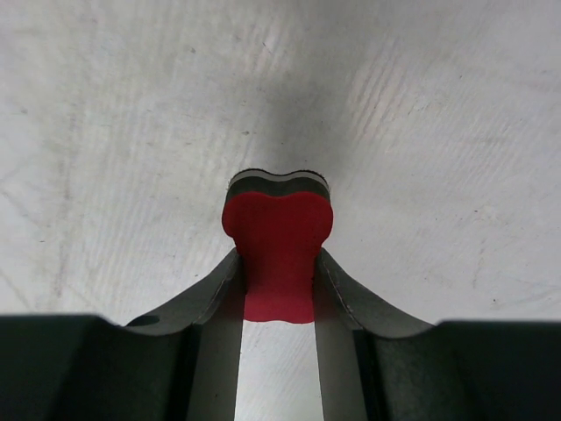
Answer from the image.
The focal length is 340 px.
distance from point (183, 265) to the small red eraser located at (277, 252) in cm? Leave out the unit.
10.3

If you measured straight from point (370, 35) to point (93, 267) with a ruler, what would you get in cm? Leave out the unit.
20.7

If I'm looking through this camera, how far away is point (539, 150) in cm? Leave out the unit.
16.3

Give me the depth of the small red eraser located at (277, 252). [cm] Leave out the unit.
12.9

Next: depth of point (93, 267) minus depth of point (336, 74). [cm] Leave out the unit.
6.3

